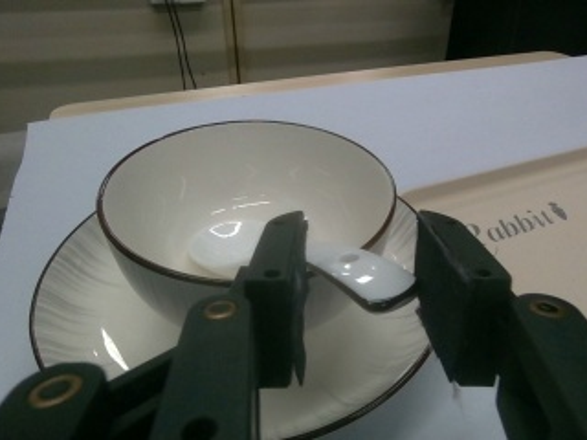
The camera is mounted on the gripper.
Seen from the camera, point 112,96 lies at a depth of 52 inches.
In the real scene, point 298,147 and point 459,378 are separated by 6 inches, point to point.
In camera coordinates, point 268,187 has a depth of 8 inches.
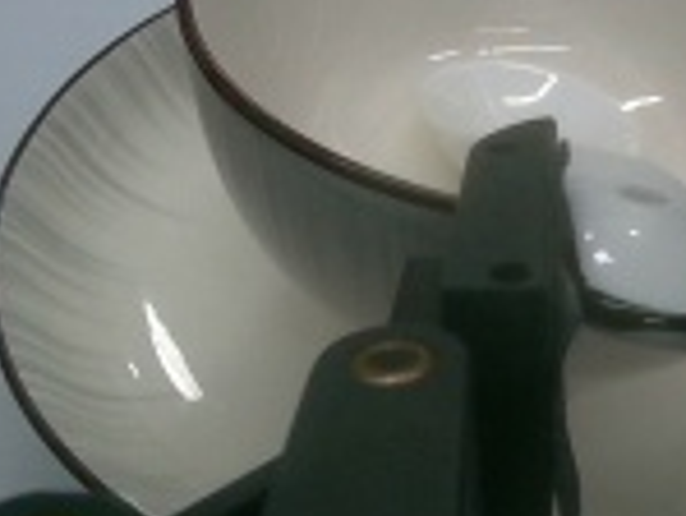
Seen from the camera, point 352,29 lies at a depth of 8 inches.
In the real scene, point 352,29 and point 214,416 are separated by 3 inches, point to point.
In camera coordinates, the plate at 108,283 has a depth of 8 inches.
